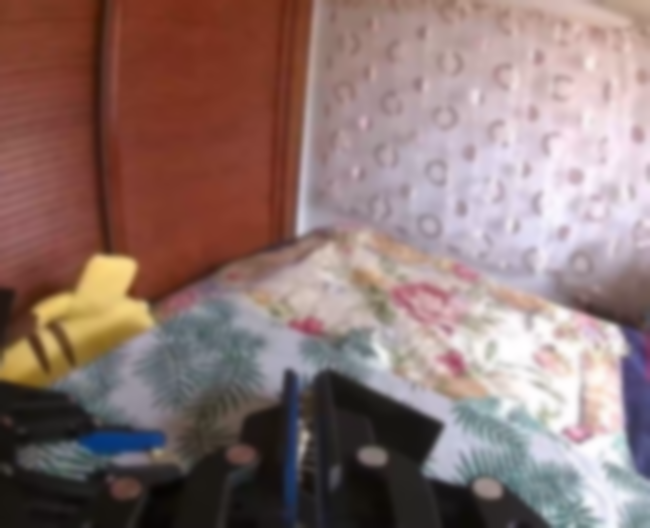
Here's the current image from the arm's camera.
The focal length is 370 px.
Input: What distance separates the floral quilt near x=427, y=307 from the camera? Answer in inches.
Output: 45.6 inches
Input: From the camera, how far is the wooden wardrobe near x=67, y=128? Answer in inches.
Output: 26.8 inches
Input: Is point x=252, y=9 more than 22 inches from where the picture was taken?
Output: yes
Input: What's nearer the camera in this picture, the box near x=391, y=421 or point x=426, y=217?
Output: the box near x=391, y=421
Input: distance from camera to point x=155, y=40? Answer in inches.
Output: 30.2 inches
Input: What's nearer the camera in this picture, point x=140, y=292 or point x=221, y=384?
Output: point x=221, y=384
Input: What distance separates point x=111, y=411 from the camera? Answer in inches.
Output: 12.9 inches
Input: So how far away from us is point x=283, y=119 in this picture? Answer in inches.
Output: 52.2 inches
